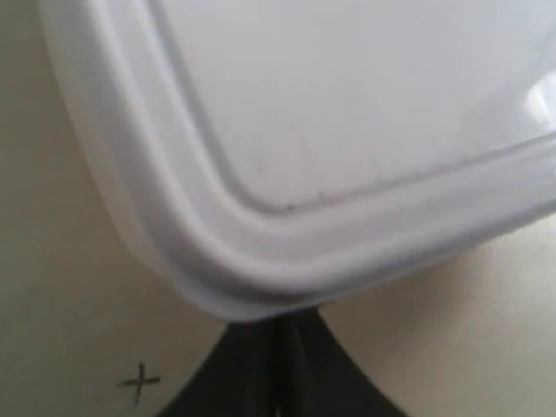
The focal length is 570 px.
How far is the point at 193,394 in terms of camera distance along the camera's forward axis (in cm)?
7.9

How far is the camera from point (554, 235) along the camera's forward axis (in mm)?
220

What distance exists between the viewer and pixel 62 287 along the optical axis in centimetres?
14.4

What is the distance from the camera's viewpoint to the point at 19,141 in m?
0.146

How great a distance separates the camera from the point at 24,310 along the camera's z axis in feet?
0.460

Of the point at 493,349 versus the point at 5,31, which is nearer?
the point at 5,31

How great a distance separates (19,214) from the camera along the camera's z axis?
143mm

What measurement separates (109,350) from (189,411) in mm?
79

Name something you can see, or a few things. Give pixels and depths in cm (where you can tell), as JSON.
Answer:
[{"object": "small pen cross", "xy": [141, 381], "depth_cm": 14.9}, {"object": "container", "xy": [366, 78]}]

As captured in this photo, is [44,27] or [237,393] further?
[44,27]

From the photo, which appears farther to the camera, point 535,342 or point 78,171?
point 535,342

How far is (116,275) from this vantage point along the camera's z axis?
0.494 ft

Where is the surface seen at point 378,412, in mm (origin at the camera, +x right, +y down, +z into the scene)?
(13, 26, 75)

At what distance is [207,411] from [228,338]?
0.021 m

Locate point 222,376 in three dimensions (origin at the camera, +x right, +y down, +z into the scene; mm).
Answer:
(-8, 24, 83)

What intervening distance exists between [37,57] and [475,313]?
0.520 ft

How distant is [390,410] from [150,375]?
3.54 inches

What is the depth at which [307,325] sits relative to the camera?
0.099m
